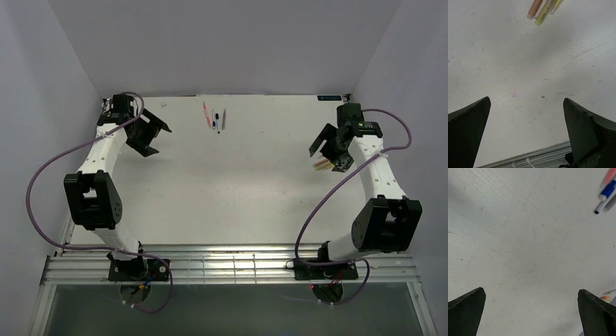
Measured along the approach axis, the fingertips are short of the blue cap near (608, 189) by 252 mm.
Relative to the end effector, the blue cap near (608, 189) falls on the right.
